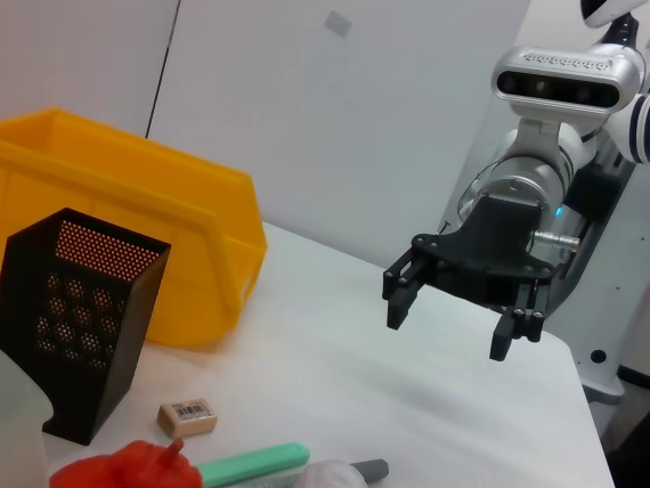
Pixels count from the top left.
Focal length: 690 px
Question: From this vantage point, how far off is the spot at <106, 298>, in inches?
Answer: ~14.9 inches.

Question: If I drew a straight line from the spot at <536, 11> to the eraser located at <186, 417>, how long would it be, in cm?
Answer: ~221.2 centimeters.

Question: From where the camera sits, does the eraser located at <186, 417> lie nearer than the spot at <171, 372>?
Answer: Yes.

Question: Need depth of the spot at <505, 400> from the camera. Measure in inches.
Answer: ~25.2 inches.

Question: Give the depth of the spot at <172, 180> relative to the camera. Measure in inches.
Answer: ~23.9 inches.

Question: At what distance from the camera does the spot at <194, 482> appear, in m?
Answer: ~0.311 meters.

